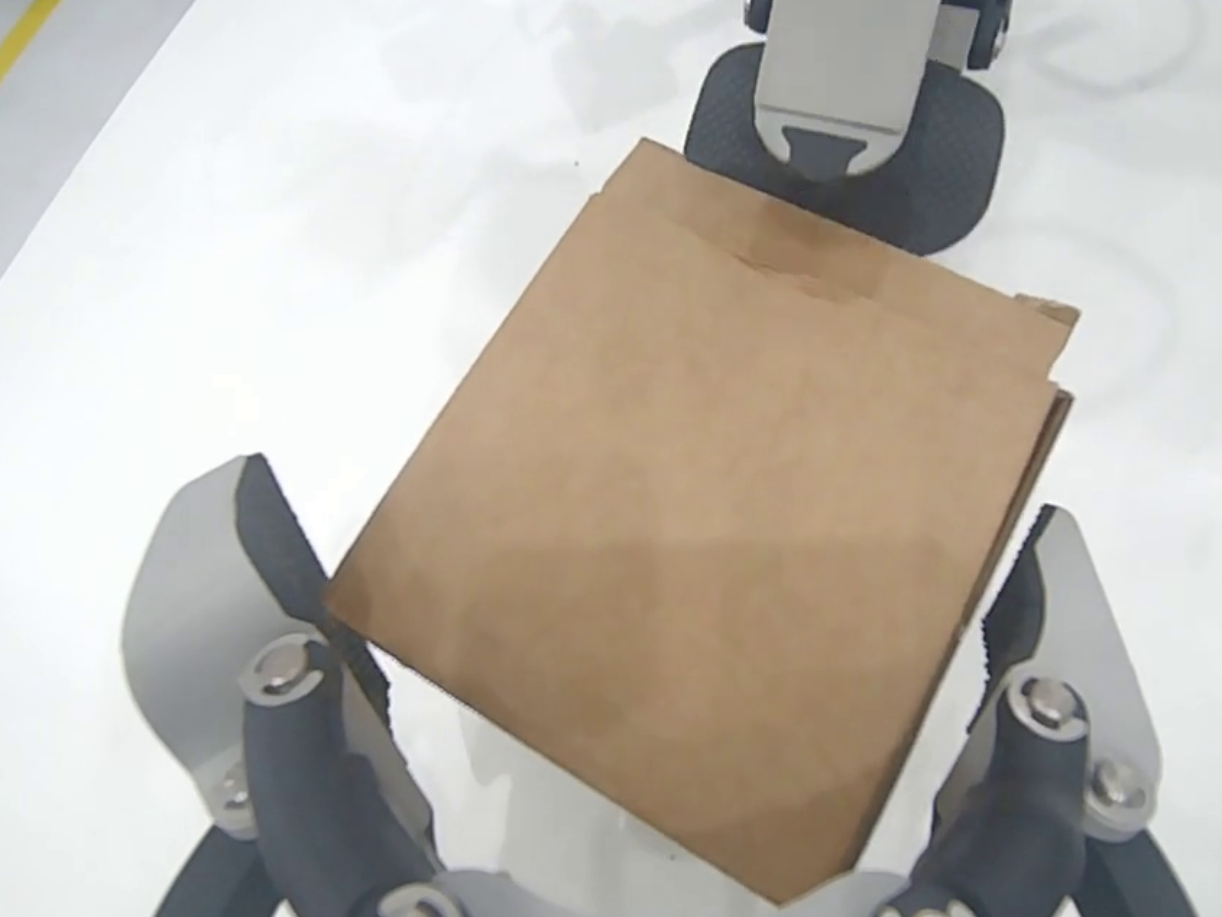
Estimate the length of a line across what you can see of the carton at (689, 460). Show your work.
Actual span ≈ 8.0 cm
Endpoints: (492, 337), (963, 632)
Apparent span = √((963 - 492)² + (632 - 337)²) = 556 px
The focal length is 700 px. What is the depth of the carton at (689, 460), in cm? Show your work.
Depth = focal length · actual span / apparent span = 700 · 8.0 / 556 = 10.1 cm
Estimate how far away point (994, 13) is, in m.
0.140
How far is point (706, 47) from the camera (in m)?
0.233
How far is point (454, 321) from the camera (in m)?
0.208
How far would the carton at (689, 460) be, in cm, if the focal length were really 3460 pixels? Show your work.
Depth = focal length · actual span / apparent span = 3460 · 8.0 / 556 = 49.8 cm
